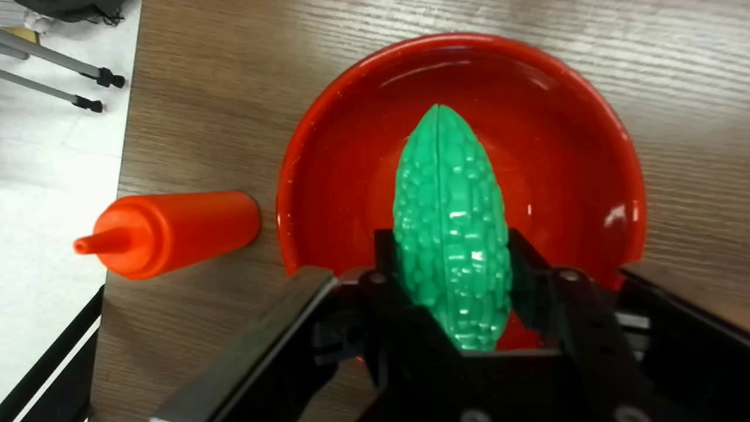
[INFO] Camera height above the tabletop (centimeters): 25
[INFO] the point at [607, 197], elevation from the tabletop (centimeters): 5
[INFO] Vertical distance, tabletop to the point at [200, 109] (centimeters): 0
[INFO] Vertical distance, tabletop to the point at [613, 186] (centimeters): 6
